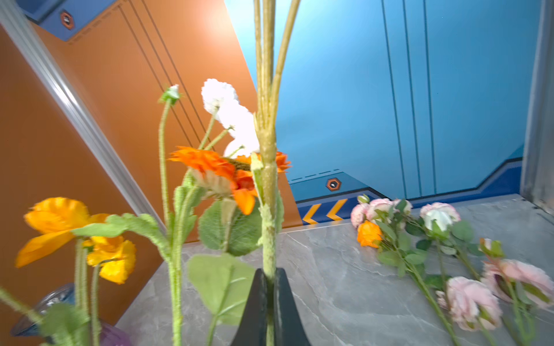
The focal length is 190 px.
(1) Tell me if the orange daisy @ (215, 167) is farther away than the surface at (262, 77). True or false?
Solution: true
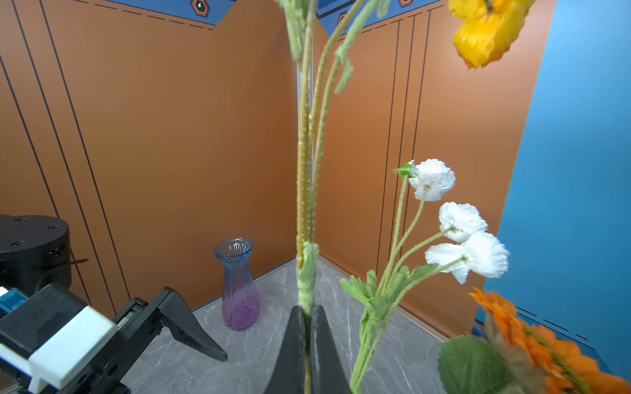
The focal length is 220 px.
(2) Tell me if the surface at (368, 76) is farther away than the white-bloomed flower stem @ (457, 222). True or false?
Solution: true
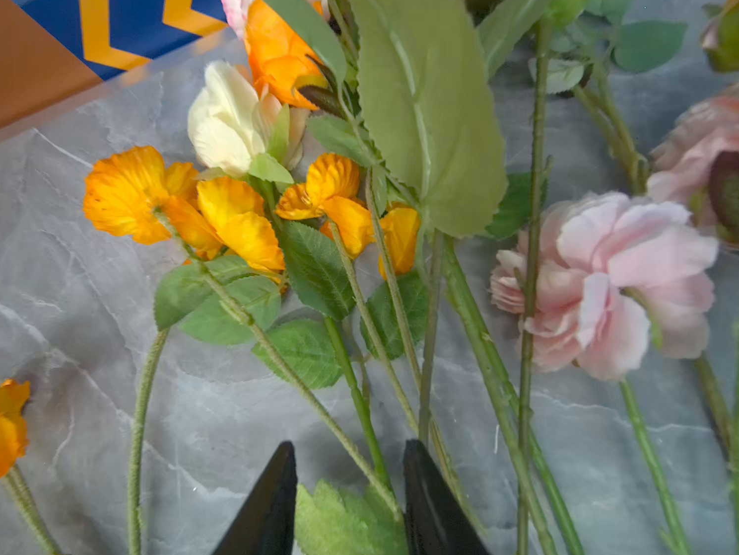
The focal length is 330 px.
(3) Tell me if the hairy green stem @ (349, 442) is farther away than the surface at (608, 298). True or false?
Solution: true
